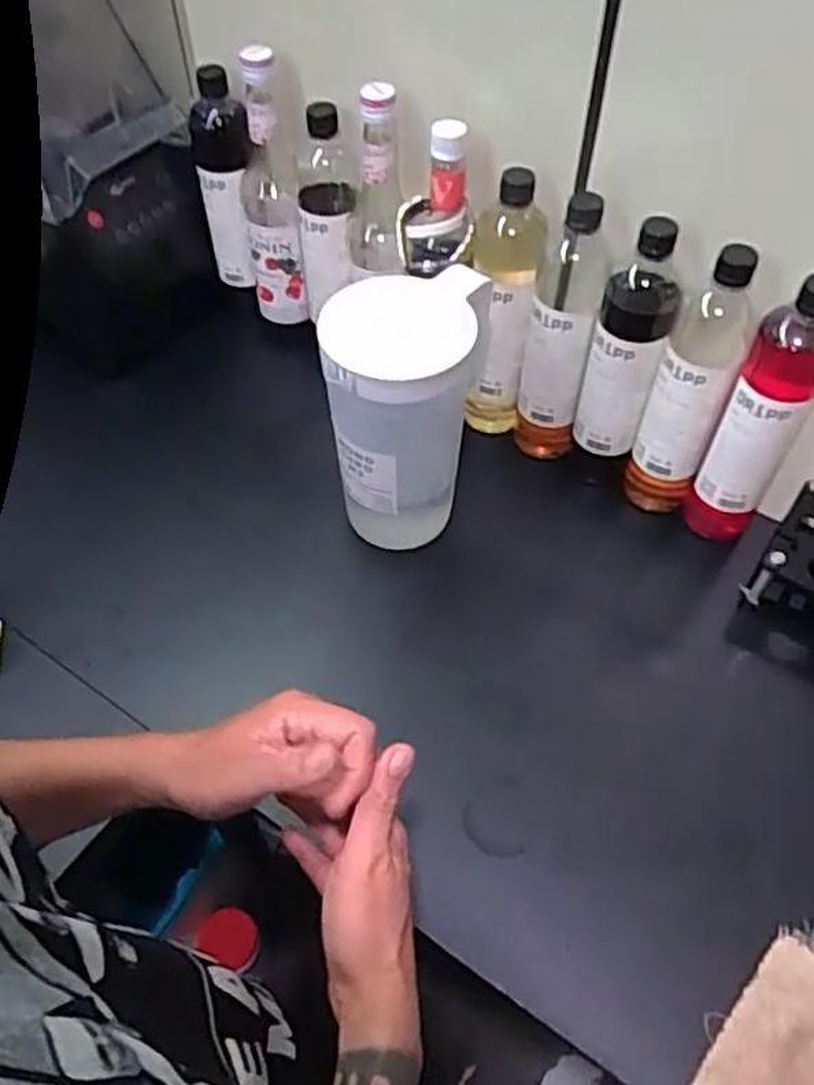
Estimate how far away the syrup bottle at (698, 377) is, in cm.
76.2
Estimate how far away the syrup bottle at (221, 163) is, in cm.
89.7
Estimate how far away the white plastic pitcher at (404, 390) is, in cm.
75.0
